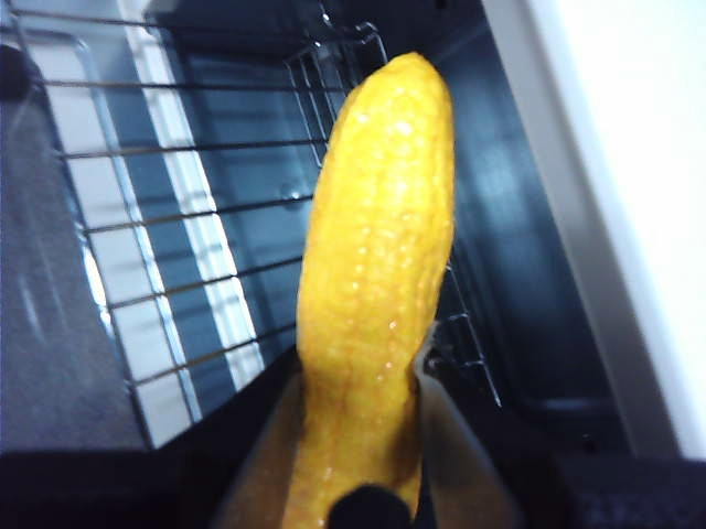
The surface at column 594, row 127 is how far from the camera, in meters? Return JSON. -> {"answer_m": 0.095}
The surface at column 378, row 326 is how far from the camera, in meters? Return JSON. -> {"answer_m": 0.112}
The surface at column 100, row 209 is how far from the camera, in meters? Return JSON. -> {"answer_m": 0.220}
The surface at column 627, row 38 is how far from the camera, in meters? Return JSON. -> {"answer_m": 0.104}
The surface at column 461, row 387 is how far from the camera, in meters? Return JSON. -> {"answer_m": 0.106}
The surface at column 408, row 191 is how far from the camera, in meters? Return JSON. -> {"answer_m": 0.110}
